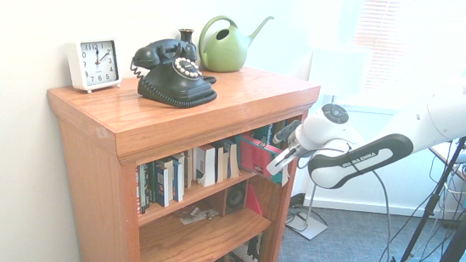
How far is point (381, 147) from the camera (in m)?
0.71
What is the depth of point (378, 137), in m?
0.72
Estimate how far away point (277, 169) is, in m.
0.98
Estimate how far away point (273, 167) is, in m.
0.99
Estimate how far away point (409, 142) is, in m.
0.68
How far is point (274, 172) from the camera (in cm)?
99.6
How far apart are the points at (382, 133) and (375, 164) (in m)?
0.07
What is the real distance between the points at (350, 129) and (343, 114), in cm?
4.3
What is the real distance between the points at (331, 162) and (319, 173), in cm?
4.4
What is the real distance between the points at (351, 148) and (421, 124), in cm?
19.4
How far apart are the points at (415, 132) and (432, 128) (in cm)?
2.9
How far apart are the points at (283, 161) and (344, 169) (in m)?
0.20
